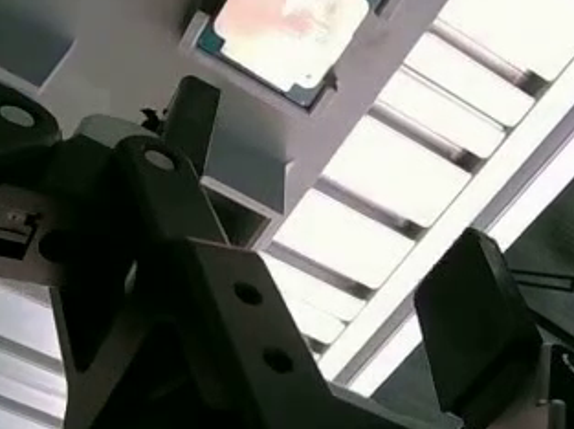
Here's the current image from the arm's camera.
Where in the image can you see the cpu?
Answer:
(290, 11)
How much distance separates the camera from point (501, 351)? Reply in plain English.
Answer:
Maybe 12.7 centimetres.
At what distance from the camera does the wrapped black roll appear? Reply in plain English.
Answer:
This image doesn't seem to have a wrapped black roll in it.
